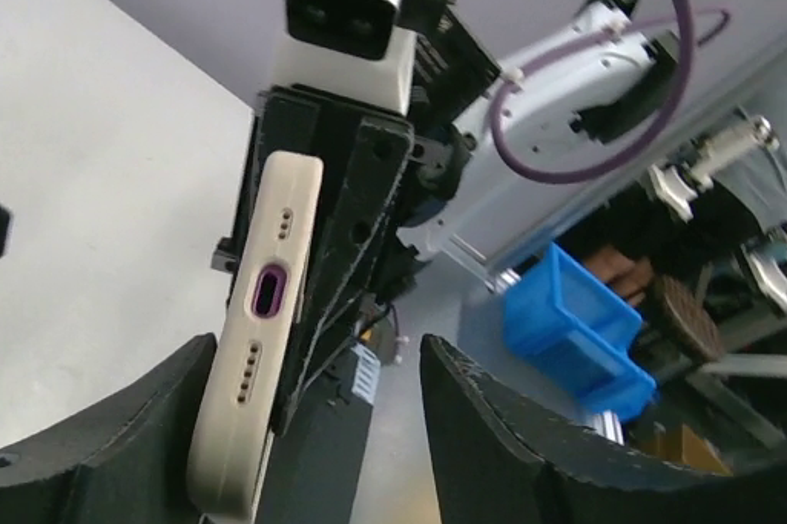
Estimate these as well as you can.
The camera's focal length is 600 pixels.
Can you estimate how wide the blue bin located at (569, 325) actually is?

10.2 inches

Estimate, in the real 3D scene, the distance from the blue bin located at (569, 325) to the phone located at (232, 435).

32.7 inches

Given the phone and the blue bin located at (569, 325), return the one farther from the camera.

The blue bin

